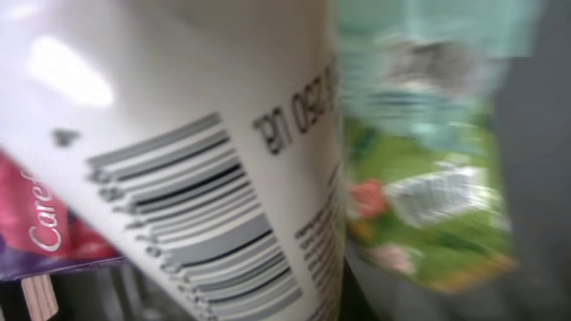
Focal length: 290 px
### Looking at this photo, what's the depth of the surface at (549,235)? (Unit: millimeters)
164 mm

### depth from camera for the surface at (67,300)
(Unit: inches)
5.9 in

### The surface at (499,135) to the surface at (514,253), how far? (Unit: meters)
0.070 m

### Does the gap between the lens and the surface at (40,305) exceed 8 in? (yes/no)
no

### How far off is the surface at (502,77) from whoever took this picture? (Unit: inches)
6.0 in

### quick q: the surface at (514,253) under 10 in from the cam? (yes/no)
yes

